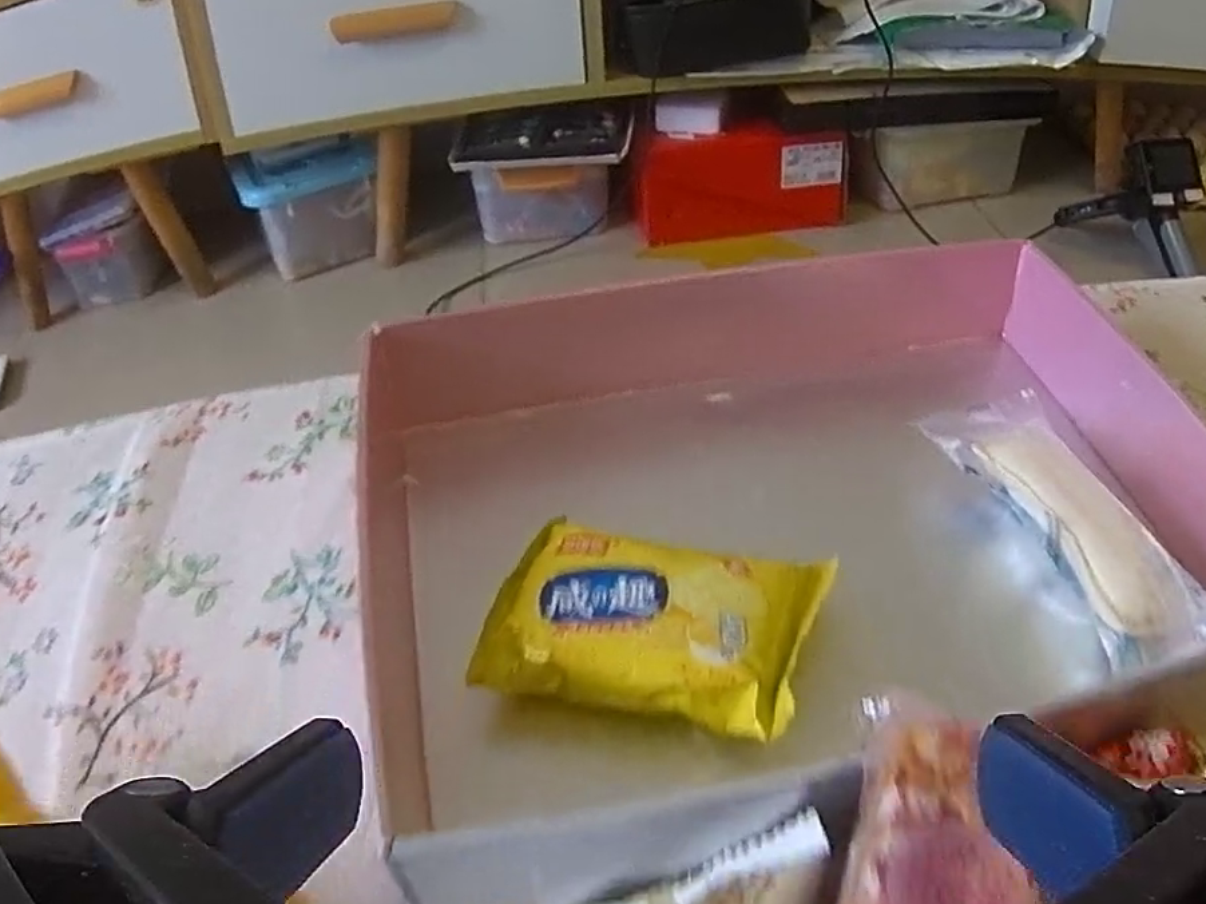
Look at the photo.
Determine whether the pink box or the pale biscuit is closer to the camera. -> The pale biscuit.
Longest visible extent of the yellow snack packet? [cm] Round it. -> 8 cm.
